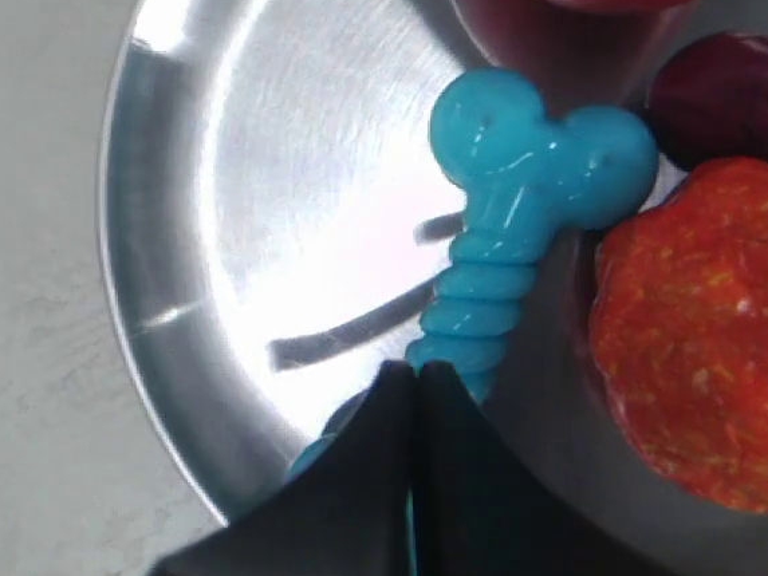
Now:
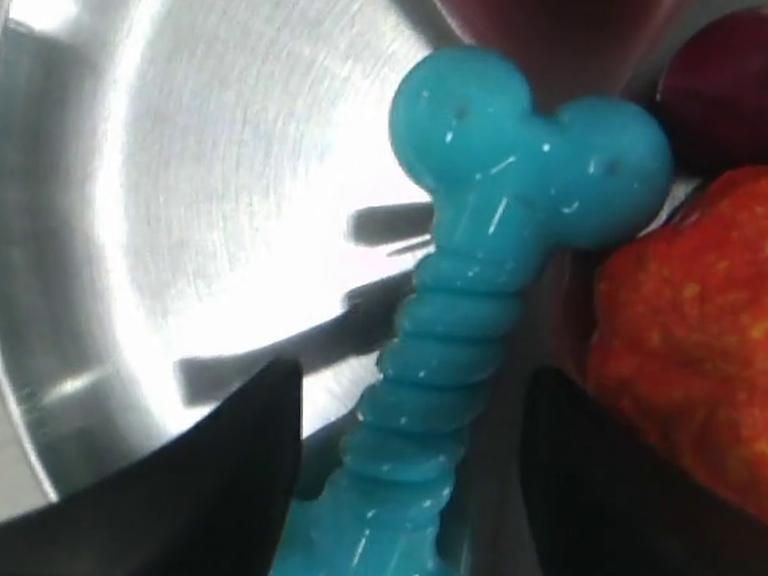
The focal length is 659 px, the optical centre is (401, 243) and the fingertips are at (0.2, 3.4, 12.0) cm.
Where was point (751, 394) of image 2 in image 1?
[709, 328]
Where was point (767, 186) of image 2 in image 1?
[728, 173]
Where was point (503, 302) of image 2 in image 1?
[521, 270]
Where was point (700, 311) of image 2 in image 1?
[672, 268]
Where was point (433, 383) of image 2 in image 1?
[465, 334]
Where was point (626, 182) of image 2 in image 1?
[620, 174]
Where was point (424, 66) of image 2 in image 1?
[457, 84]
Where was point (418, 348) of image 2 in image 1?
[453, 308]
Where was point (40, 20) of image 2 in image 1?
[157, 43]
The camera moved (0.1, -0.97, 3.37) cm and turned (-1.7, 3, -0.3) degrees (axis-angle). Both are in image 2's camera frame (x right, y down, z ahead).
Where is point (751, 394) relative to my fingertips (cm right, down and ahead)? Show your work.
Match in image 1: (709, 328)
Lens distortion: small
Without the rotation = (709, 328) rotated by (1.7, -3, 0.3) degrees = (667, 308)
Shift in y = 308 - 394 = -86 px
Pixels from centre = 308 - 243 = 65 px
Depth = (focal length * move down - pixels from centre * move ahead) / shift = (659 * (-0.97) - 65 * 3.37) / (-86) = (-639.23 - 219.05) / (-86) = -858.28 / (-86) = 10.0 cm
Right of the camera = (x - centre x) * depth / focal length = (751 - 401) * 10.0 / 659 = 5.3 cm
Down from the camera = (y - centre y) * depth / focal length = (394 - 243) * 10.0 / 659 = 2.3 cm
Offset = (right, down, depth) - fingertips = (5.3, 2.3, 10.0) - (0.2, 3.4, 12.0) = (5.1, -1.1, -2.0) cm
Between the fingers? no
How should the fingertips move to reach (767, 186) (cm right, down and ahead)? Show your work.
Match in image 1: (728, 173)
Lens distortion: small
Without the rotation = (728, 173) rotated by (1.7, -3, 0.3) degrees = (688, 157)
Shift in x = 688 - 767 = -79 px
Pixels from centre = 688 - 401 = 287 px
Depth = (focal length * move right - pixels from centre * move ahead) / shift = (659 * 0.1 - 287 * 3.37) / (-79) = (65.9 - 967.19) / (-79) = -901.29 / (-79) = 11.4 cm
Right of the camera = (x - centre x) * depth / focal length = (767 - 401) * 11.4 / 659 = 6.3 cm
Down from the camera = (y - centre y) * depth / focal length = (186 - 243) * 11.4 / 659 = -1.0 cm
Offset = (right, down, depth) - fingertips = (6.3, -1.0, 11.4) - (0.2, 3.4, 12.0) = (6.1, -4.4, -0.6) cm
Between the fingers? no
